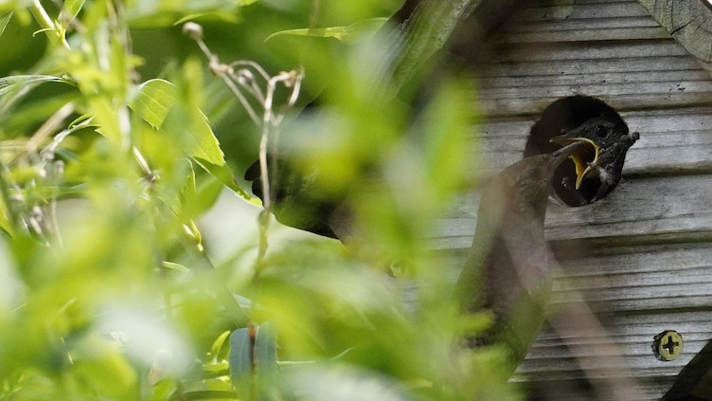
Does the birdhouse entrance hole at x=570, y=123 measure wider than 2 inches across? No
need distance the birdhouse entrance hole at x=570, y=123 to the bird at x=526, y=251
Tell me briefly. approx 3 inches
